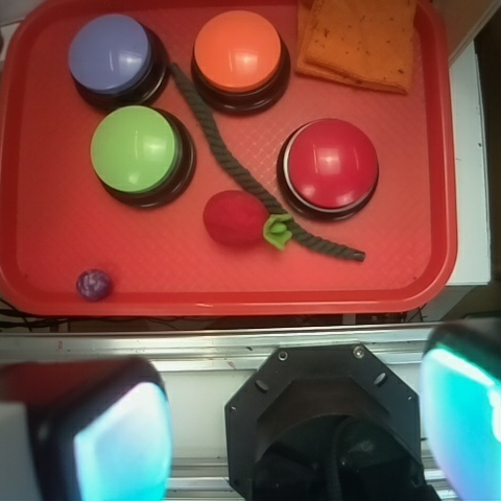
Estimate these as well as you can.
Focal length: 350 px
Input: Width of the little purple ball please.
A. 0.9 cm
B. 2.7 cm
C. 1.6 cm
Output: B
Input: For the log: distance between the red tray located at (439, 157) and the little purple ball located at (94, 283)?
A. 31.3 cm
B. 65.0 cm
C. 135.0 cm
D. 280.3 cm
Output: A
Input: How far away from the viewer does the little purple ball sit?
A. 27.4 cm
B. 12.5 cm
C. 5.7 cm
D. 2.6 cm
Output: A
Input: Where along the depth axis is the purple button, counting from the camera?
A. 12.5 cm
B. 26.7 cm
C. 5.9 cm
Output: B
